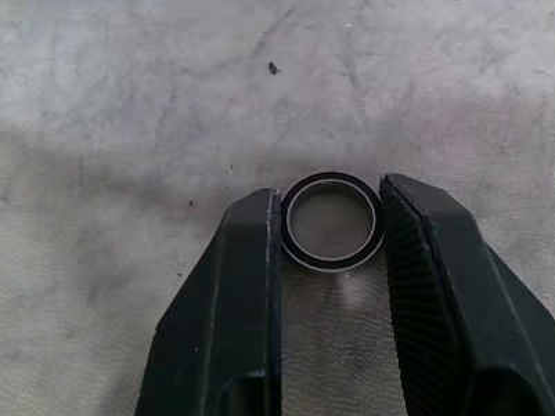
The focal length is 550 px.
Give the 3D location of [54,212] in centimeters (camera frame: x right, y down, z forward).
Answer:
(-4.7, 0.1, 11.5)

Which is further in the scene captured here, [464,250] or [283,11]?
[283,11]

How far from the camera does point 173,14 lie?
5.41 inches

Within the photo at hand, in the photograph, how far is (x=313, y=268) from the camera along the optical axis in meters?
0.103

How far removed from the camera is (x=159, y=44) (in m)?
0.133

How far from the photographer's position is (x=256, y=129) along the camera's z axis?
122 mm

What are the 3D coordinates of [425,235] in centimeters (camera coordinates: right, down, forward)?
(2.1, 0.4, 7.8)

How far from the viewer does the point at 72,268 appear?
4.33 inches

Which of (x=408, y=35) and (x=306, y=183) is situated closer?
(x=306, y=183)

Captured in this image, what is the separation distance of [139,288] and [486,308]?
67 mm

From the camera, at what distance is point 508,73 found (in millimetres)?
125

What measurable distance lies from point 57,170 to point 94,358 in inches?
1.66

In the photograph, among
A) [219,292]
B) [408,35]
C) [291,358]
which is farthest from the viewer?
[408,35]

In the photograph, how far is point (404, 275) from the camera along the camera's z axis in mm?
87

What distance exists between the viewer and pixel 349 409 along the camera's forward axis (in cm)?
9.7

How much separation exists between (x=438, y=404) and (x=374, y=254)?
0.124 ft

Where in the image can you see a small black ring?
(331, 221)

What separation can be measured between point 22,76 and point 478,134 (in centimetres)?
10.8
